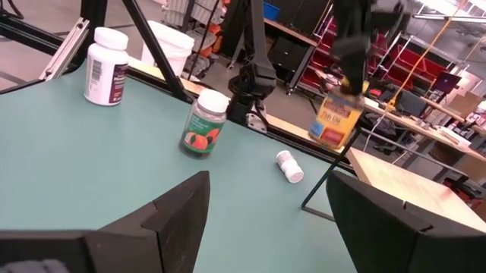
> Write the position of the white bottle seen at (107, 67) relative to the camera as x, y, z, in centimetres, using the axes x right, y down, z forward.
(-23.5, -12.2, 42.3)
